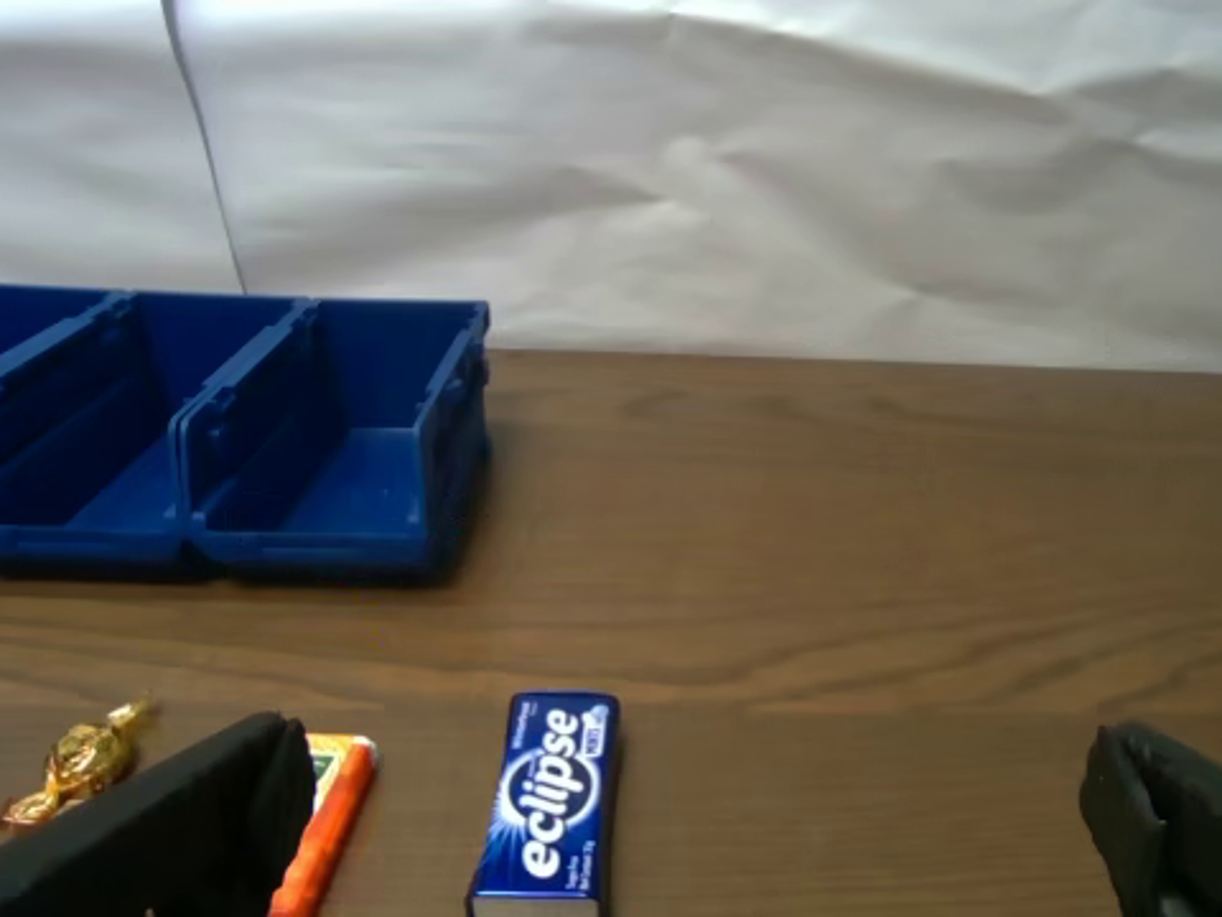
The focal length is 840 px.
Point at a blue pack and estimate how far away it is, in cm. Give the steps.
Position in the image: (543, 864)
Edges: (495, 801), (612, 811)
Span in the image = sqrt((612 - 495)^2 + (811 - 801)^2) = 117 px
Real span: about 3.6 cm
Depth = focal length * real span / span in the image = 840 * 3.6 / 117 = 25.8 cm
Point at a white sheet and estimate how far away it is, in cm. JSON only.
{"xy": [52, 154], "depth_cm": 52.5}
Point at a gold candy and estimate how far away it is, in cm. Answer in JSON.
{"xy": [90, 755], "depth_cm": 27.4}
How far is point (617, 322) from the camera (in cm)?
59.7
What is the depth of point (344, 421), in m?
0.48
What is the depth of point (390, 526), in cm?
40.8
